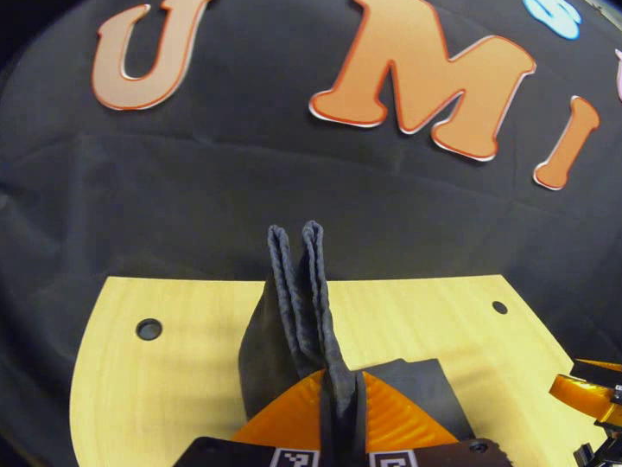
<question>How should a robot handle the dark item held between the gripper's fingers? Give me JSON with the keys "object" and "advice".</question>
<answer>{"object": "dark, soft-looking folded fabric", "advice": "Keep a firm pinch on the fabric, move it slowly so it doesn't slip or snag, and lower it flat onto the surface before letting go."}</answer>
<question>i need the depth for pixel <435, 202>
(Unit: inches) Round it.</question>
<answer>The depth of pixel <435, 202> is 20in.</answer>
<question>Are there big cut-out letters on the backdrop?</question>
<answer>Yes, there are large orange letters on it.</answer>
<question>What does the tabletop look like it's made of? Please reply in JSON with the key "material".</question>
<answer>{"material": "light-coloured wood or wood laminate"}</answer>
